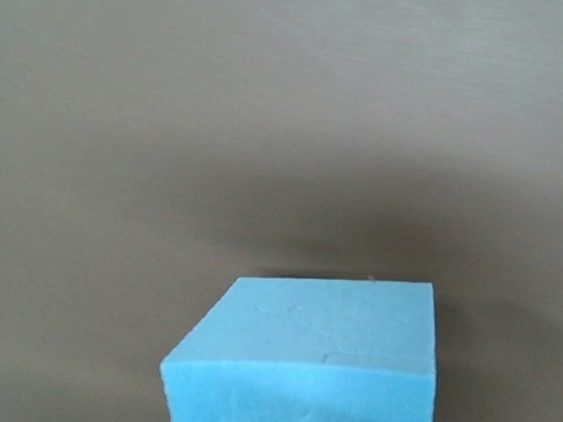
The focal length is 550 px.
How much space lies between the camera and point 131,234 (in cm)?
20.9

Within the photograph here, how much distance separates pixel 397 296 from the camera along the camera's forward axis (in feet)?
0.50

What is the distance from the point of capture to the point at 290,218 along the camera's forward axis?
194 millimetres

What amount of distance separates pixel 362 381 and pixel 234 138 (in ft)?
0.34

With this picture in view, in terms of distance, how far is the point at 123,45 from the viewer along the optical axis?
195 mm

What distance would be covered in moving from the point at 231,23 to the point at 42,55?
6.8cm

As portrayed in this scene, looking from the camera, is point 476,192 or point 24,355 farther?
point 24,355

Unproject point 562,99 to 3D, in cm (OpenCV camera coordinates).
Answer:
(8.8, -3.5, 16.5)

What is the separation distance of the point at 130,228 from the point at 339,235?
0.08m

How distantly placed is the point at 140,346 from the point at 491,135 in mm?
153

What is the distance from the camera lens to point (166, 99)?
19.6 cm

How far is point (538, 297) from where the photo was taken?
0.18 meters

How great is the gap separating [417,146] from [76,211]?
127mm

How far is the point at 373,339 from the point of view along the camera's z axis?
0.13m

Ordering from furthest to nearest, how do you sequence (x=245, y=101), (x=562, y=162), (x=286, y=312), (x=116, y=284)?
(x=116, y=284)
(x=245, y=101)
(x=562, y=162)
(x=286, y=312)

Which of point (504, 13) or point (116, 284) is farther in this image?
point (116, 284)

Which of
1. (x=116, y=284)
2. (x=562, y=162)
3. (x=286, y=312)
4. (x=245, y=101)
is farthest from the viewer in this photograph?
(x=116, y=284)

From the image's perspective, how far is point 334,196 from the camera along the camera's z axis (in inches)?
7.42

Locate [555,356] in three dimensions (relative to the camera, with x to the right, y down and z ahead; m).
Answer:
(0.098, 0.052, 0.181)

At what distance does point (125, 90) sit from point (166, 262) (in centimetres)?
6.2

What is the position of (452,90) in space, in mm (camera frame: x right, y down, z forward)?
(55, -38, 172)

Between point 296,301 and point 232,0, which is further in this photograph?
point 232,0

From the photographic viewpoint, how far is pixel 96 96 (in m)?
0.20
